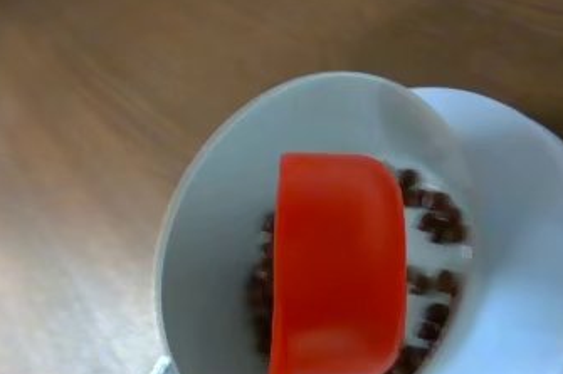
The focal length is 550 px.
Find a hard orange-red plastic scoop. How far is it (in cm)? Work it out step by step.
Pixel: (342, 232)
Endpoints: (274, 285), (405, 290)
Span in the image = √((405 − 274)² + (290 − 285)²) = 131 px
Actual span ≈ 2.6 cm
Depth = focal length × actual span ÷ span in the image = 550 × 2.6 ÷ 131 = 10.9 cm
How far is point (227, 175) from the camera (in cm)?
21.5
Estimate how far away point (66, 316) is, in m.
0.388
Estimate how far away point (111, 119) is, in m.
0.423
